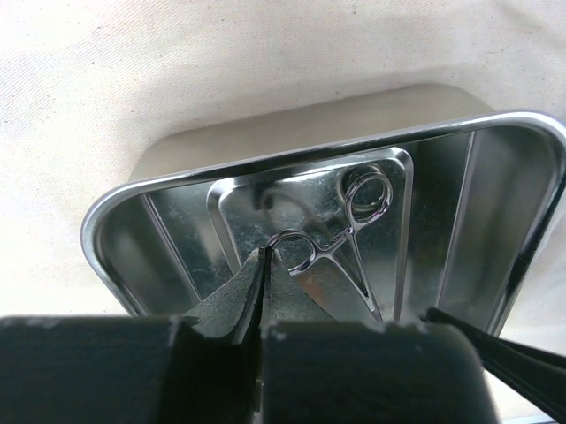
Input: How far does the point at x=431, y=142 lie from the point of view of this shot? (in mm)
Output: 147 mm.
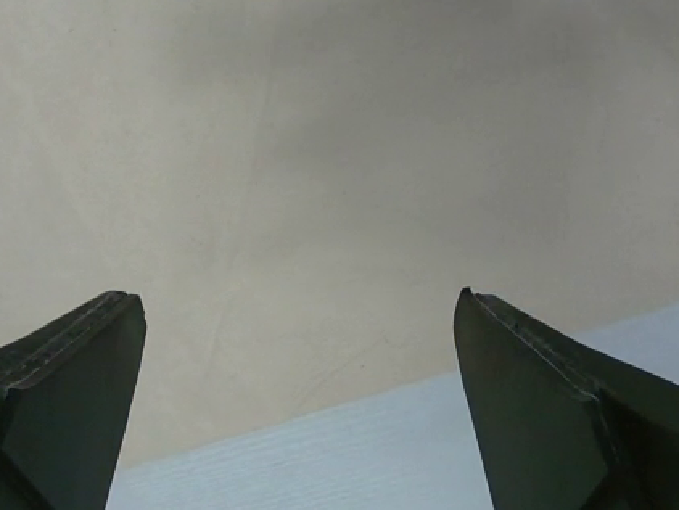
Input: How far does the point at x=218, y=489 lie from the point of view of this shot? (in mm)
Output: 301 mm.
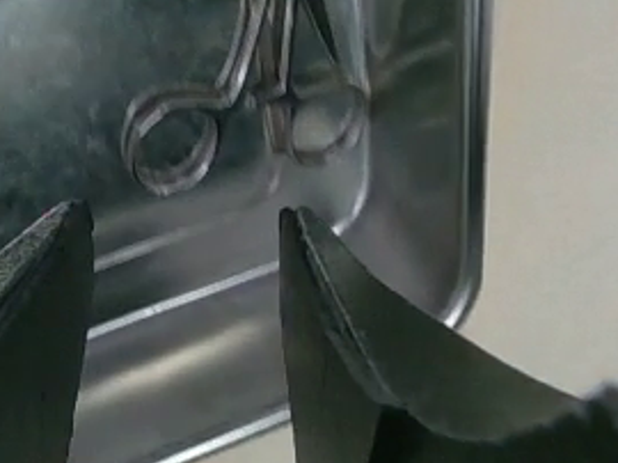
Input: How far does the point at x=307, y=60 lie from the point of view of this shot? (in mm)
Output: 221 mm.
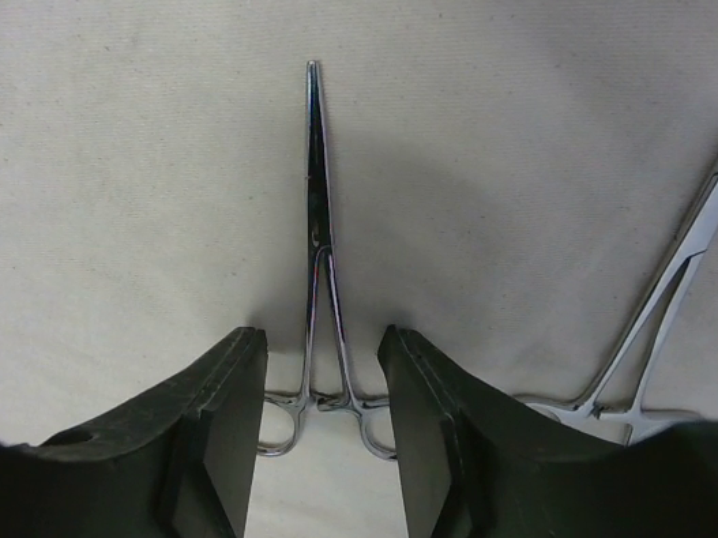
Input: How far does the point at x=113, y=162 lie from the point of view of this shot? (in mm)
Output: 122 mm.
